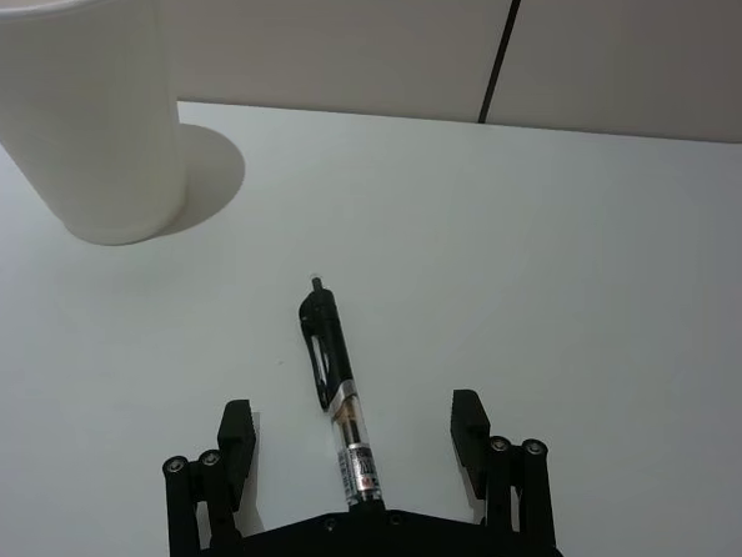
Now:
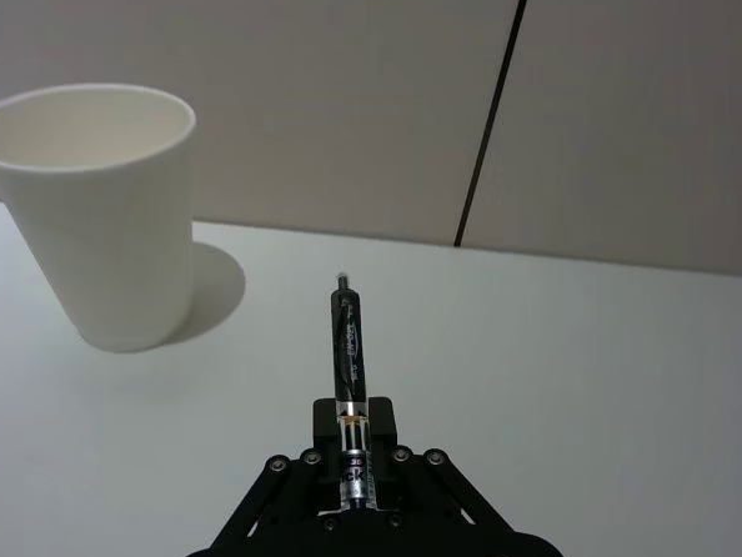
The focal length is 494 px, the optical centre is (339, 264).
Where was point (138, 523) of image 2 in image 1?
[138, 420]
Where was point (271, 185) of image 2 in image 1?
[268, 54]
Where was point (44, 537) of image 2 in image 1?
[43, 434]
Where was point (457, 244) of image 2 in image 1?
[482, 120]
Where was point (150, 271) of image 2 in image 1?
[129, 151]
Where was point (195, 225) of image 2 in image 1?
[182, 104]
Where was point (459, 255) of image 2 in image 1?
[483, 132]
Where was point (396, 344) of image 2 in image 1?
[412, 231]
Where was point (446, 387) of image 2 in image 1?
[467, 277]
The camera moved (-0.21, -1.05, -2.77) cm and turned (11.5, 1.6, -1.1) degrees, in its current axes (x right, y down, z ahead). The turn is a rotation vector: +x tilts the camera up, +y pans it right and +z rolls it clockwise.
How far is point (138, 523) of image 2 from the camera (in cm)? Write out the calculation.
Same point in image 1: (138, 420)
Lens distortion: small
With the camera's turn undone = (138, 420) rotated by (-11.5, -1.6, 1.1) degrees = (98, 536)
Parallax in x = 98 - 138 = -40 px
Pixels from centre = 98 - 339 = -241 px
Depth = (focal length * move right - pixels from centre * move ahead) / parallax = (494 * (-0.21) - (-241) * (-2.77)) / (-40) = (-103.74 - 667.57) / (-40) = -771.31 / (-40) = 19.3 cm
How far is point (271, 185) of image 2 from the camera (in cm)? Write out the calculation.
Same point in image 1: (268, 54)
Lens distortion: small
With the camera's turn undone = (268, 54) rotated by (-11.5, -1.6, 1.1) degrees = (262, 161)
Parallax in y = 161 - 185 = -24 px
Pixels from centre = 161 - 264 = -103 px
Depth = (focal length * move down - pixels from centre * move ahead) / parallax = (494 * (-1.05) - (-103) * (-2.77)) / (-24) = (-518.7 - 285.31) / (-24) = -804.01 / (-24) = 33.5 cm
